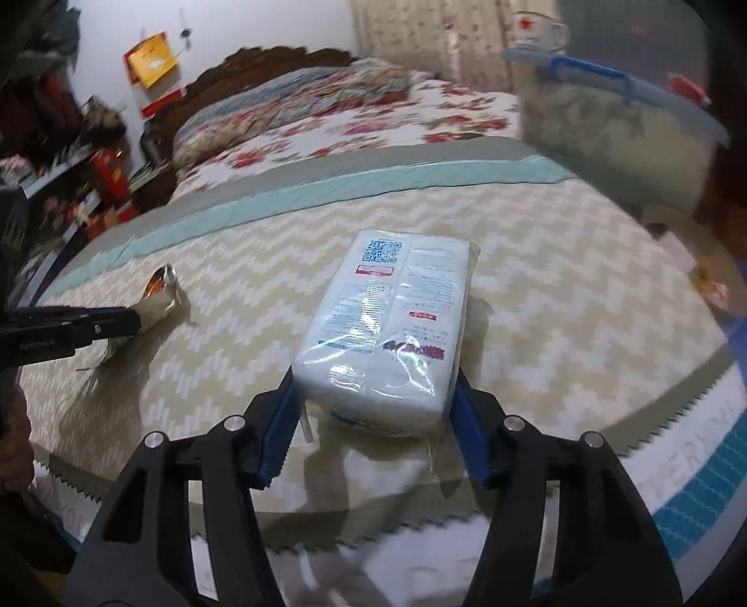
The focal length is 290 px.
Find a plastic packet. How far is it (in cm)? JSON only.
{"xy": [377, 359], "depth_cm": 9.9}
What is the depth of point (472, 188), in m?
0.284
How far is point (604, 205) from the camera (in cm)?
23.9
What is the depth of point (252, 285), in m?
0.208
